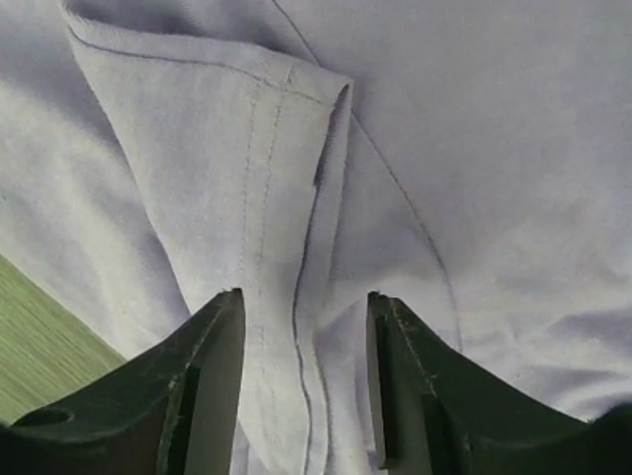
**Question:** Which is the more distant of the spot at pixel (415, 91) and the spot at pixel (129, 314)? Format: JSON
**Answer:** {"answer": "spot at pixel (129, 314)"}

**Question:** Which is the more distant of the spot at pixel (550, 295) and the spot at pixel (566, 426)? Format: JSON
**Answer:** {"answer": "spot at pixel (550, 295)"}

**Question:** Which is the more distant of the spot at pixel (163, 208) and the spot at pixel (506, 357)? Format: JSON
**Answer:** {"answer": "spot at pixel (506, 357)"}

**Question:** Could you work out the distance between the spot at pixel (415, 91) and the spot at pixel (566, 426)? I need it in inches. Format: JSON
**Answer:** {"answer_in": 4.2}

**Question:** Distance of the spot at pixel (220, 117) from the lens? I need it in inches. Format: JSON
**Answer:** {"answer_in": 6.1}

